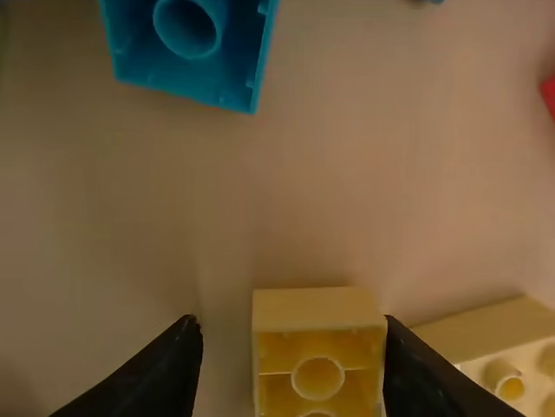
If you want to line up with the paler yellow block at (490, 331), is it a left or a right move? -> right
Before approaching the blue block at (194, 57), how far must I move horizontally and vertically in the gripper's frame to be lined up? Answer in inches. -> left: 0.7; up: 2.8
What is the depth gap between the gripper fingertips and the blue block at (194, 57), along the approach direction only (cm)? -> 0.5
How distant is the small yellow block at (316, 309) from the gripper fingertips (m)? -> 0.013
